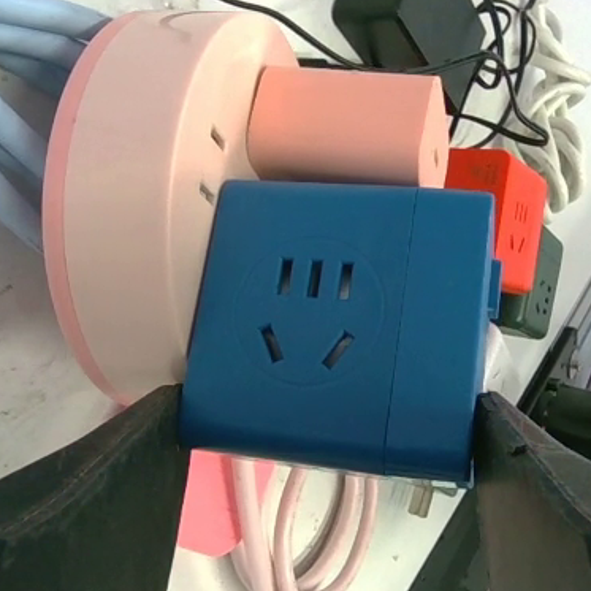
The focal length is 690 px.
[request] vertically in the picture, does the blue plug near x=344, y=298 go down or up to reach the black adapter near x=404, y=18?
[reply] Up
[request] So to get the black adapter near x=404, y=18 to the blue plug near x=344, y=298, are we moving it closer to the camera or farther from the camera?
[reply] Closer
[request] Is the width of the blue plug near x=344, y=298 under 30 mm?
[reply] No
[request] To be centred horizontally in the shot, must the black adapter near x=404, y=18 move to the right or to the left?
[reply] Left
